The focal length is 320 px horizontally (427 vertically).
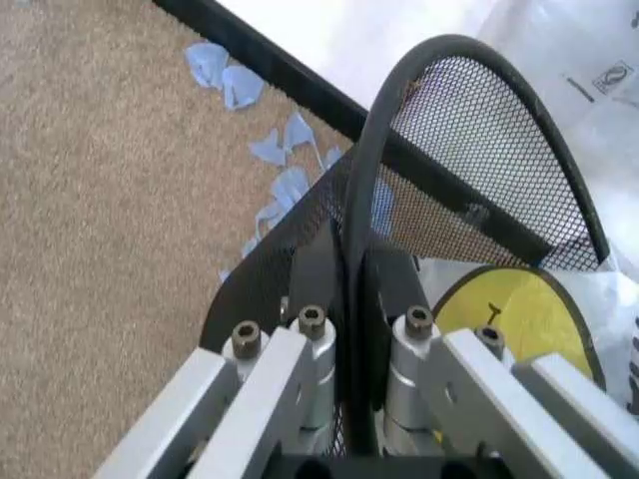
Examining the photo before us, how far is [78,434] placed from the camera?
0.986 ft

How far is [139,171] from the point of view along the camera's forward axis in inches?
14.97

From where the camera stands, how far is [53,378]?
305 millimetres

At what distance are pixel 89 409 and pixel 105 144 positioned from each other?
21.9cm

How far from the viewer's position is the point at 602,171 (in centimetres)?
40.4

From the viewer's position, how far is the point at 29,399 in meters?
0.295

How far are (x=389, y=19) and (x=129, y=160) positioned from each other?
0.328 metres

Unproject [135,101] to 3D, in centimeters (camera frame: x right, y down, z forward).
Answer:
(-22.8, -13.1, 40.0)

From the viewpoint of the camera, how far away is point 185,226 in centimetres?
38.2

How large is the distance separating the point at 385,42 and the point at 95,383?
421mm

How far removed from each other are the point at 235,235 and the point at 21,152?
23.3 centimetres

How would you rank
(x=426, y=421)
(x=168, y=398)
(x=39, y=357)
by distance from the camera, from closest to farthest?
(x=168, y=398) < (x=426, y=421) < (x=39, y=357)

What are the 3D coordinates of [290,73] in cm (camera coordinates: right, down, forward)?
(-4.0, -17.8, 45.6)

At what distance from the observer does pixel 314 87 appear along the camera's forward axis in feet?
1.501

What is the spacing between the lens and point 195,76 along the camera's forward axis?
436mm

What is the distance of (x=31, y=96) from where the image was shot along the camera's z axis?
0.361 metres

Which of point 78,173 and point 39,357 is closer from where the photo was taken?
point 39,357

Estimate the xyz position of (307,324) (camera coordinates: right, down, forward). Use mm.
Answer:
(-3, 17, 87)

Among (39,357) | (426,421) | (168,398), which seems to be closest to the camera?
(168,398)

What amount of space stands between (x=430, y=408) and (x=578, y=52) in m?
0.308

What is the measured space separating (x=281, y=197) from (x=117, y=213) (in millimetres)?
191

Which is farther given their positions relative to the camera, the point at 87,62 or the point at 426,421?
the point at 87,62

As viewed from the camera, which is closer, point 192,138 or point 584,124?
point 584,124
